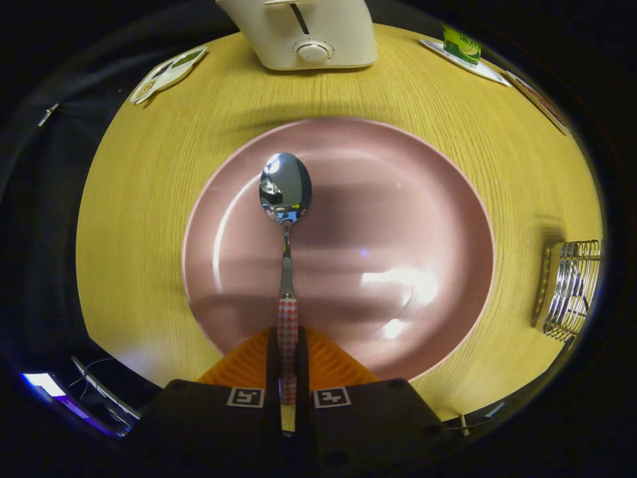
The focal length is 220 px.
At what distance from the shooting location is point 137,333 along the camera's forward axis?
0.17 metres

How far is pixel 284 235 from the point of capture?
0.14 meters

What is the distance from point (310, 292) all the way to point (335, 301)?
0.02 meters

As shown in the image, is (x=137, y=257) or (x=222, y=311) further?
(x=137, y=257)

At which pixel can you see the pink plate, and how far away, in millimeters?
(411, 199), 137 millimeters

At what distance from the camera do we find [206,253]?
140 mm

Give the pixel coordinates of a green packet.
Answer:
(462,50)

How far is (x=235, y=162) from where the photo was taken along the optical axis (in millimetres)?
134

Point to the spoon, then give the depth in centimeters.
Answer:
(286,220), 13.8 centimeters

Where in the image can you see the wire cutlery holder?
[572, 289]

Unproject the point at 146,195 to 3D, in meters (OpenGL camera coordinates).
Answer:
(-0.185, 0.058, -0.178)

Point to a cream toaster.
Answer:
[302,33]

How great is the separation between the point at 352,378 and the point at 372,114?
207mm

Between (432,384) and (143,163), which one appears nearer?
(432,384)

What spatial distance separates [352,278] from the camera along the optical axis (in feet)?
0.46

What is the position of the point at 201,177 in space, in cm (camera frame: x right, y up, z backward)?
(-10.3, 6.5, -16.8)

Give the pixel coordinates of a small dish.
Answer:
(167,72)

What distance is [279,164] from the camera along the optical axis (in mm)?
134

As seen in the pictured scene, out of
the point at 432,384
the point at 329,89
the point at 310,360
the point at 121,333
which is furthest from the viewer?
the point at 121,333

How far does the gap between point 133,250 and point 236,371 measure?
20.4cm

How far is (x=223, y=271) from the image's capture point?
0.480 ft

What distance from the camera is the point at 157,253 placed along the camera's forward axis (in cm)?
17.1

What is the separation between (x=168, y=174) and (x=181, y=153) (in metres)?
0.03
